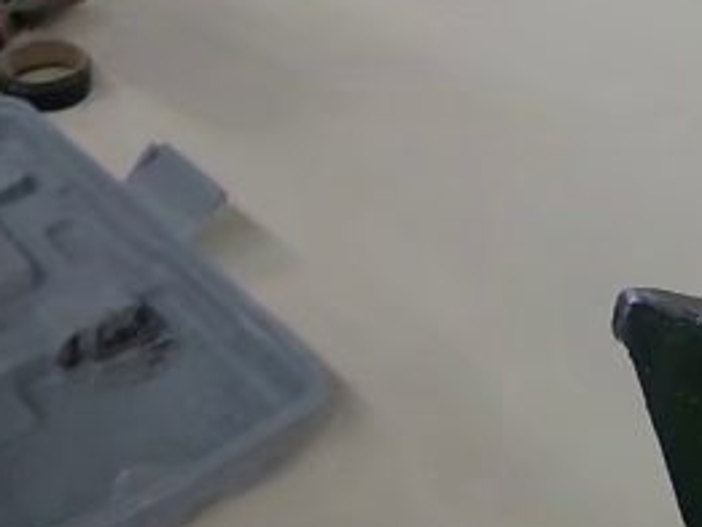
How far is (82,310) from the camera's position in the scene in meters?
0.32

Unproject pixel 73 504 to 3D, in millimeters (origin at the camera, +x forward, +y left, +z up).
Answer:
(263, 71, -61)

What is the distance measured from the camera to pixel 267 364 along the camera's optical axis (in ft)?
1.02

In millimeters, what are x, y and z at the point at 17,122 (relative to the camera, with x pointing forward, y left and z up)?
(391, 127, 55)

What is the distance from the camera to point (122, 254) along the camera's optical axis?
0.34 meters

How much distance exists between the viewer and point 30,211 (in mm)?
358

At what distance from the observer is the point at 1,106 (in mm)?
395

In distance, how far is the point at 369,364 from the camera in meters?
0.33

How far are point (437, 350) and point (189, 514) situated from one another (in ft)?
0.34

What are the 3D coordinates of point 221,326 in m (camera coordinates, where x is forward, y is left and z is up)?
(0.321, 0.040, -0.019)

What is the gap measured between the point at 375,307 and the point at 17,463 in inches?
5.28

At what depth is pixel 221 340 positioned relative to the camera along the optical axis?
0.32 meters

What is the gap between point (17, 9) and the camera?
0.48 meters

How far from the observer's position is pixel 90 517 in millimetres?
255
